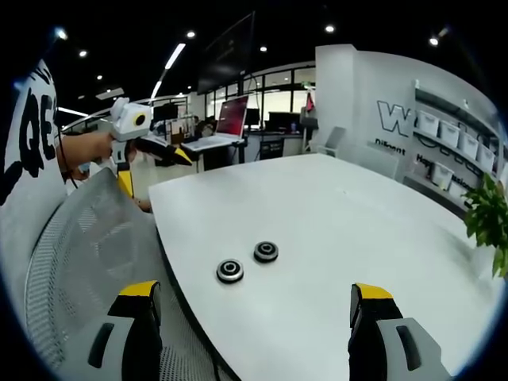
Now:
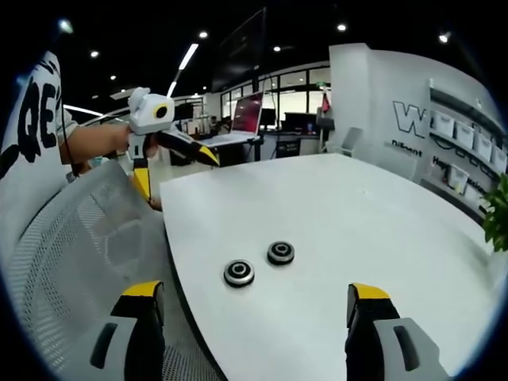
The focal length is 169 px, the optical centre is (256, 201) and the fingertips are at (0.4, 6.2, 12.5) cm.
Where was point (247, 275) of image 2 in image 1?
[237, 273]
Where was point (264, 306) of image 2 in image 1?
[254, 300]
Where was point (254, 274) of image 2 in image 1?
[243, 271]
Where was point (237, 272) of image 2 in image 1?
[228, 270]
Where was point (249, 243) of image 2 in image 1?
[236, 243]
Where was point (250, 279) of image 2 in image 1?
[240, 276]
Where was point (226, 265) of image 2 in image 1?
[218, 264]
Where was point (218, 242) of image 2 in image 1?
[209, 243]
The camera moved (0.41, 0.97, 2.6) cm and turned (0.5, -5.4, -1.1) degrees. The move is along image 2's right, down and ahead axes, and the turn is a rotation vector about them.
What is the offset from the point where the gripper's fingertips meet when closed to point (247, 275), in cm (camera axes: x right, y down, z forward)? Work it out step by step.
In image 1: (237, 273)
Lens distortion: small
Without the rotation = (237, 273) rotated by (-0.5, 5.4, 1.1) degrees = (252, 274)
Parallax in x = 252 - 247 = 5 px, too small to triangulate
Estimated depth ~ 21.0 cm
Right of the camera ~ -1.1 cm
Down from the camera ~ 10.0 cm
Offset = (right, down, depth) - fingertips = (-1.1, 10.0, 21.0) - (0.4, 6.2, 12.5) = (-1.5, 3.8, 8.5) cm
Between the fingers? no
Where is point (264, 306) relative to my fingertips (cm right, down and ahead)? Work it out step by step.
In image 1: (254, 300)
Lens distortion: too large to triangulate
Estimated depth ~ 18.4 cm
Right of the camera ~ 1.1 cm
Down from the camera ~ 13.4 cm
Offset = (right, down, depth) - fingertips = (1.1, 13.4, 18.4) - (0.4, 6.2, 12.5) = (0.7, 7.2, 5.9) cm
Between the fingers? no
